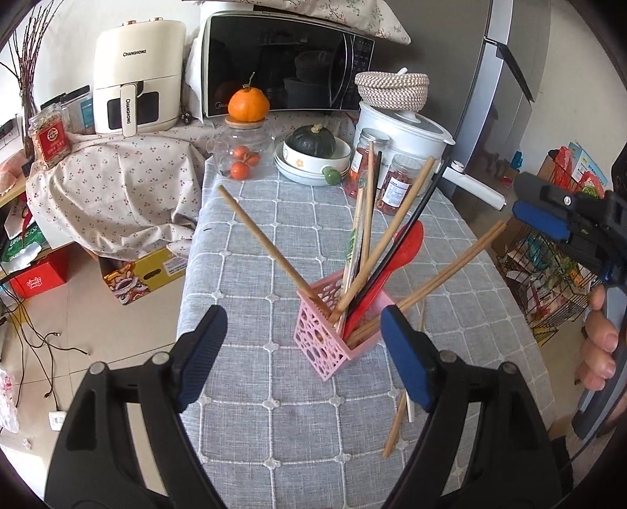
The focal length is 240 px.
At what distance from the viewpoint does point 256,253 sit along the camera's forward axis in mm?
360

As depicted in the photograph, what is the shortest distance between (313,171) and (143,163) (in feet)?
1.229

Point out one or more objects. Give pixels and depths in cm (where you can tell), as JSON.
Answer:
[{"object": "pink perforated holder", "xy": [333, 344], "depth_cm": 19.2}, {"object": "grey checked tablecloth", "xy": [254, 243]}, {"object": "squash", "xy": [313, 152], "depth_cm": 46.8}, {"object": "microwave", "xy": [286, 66], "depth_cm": 44.8}, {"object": "orange", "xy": [247, 105], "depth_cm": 38.3}, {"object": "white pot", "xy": [403, 125], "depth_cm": 40.4}]

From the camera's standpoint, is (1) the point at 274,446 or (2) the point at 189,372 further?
(1) the point at 274,446

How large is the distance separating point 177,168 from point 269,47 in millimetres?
346

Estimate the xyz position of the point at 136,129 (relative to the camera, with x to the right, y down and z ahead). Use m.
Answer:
(-0.345, -0.243, 0.371)

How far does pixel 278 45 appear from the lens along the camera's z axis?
1.298 feet

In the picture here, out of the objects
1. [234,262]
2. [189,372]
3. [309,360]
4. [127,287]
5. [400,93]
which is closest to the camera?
[189,372]

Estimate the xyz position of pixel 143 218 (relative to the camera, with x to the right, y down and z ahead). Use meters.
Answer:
(-0.392, -0.069, 0.498)

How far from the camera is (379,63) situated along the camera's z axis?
655mm

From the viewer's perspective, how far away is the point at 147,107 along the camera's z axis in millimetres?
388

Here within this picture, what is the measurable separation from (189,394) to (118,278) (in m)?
0.611

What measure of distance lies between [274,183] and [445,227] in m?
0.398

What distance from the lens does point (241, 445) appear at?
17.5 centimetres

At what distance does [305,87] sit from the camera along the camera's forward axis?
1.694ft

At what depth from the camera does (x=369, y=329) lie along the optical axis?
0.218 metres

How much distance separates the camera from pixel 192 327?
264mm

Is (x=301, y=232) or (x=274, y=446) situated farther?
(x=301, y=232)
